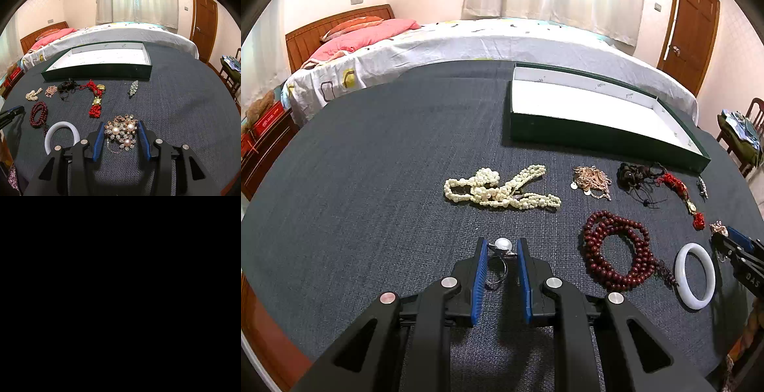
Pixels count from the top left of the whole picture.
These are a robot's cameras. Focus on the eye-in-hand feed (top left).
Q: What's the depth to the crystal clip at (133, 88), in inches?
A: Approximately 6.7 inches
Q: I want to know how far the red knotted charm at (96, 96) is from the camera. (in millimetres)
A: Approximately 167 millimetres
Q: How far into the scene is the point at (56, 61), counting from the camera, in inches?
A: Approximately 10.5 inches
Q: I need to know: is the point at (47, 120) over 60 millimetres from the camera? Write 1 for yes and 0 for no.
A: 1
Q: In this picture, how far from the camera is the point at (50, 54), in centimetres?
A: Approximately 59.3 centimetres
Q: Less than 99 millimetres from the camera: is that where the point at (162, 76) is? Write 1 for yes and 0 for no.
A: 0
